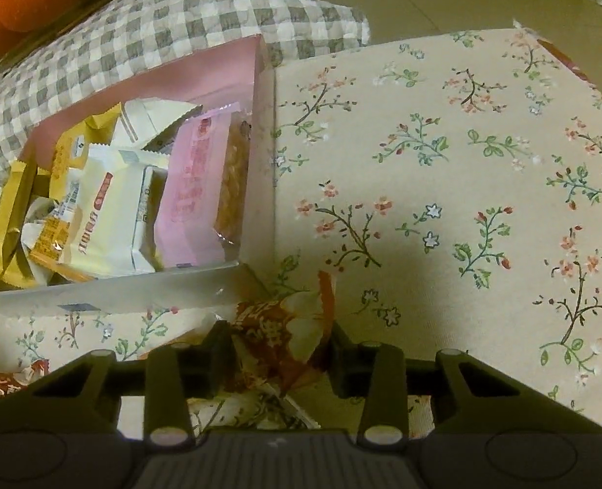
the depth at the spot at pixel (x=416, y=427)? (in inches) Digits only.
5.6
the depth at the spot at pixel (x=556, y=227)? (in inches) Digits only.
6.7
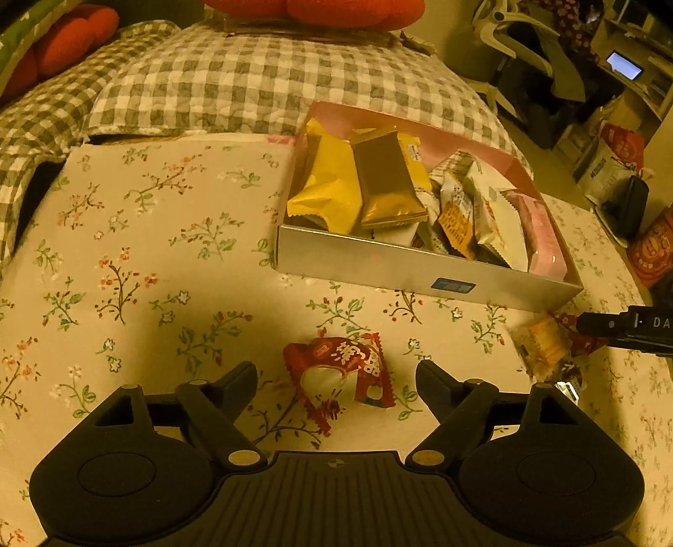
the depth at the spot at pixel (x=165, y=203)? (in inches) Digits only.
8.7
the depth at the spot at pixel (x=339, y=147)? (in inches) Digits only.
9.0
